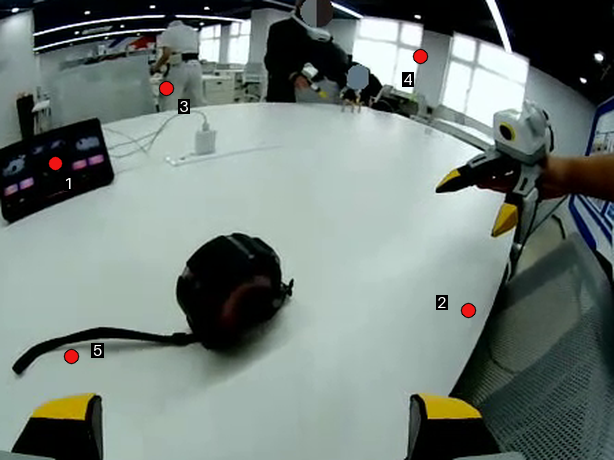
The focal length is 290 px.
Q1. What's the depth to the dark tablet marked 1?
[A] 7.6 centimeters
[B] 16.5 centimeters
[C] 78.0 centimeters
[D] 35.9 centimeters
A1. [D] 35.9 centimeters

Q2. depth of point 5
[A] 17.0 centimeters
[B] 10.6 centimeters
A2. [A] 17.0 centimeters

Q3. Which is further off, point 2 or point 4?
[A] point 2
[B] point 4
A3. [B] point 4

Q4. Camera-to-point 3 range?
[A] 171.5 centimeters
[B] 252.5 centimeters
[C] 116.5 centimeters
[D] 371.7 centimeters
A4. [B] 252.5 centimeters

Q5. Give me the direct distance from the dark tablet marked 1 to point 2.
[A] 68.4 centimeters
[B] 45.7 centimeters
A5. [A] 68.4 centimeters

